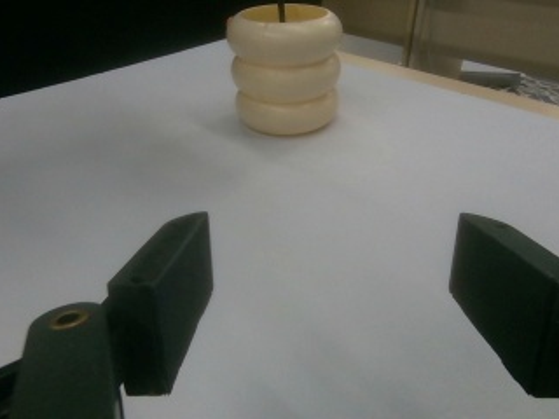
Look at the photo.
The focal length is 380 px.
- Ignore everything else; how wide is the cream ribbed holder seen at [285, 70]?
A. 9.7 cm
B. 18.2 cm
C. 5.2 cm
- A
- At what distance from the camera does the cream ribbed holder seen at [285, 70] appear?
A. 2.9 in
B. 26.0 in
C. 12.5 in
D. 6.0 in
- C
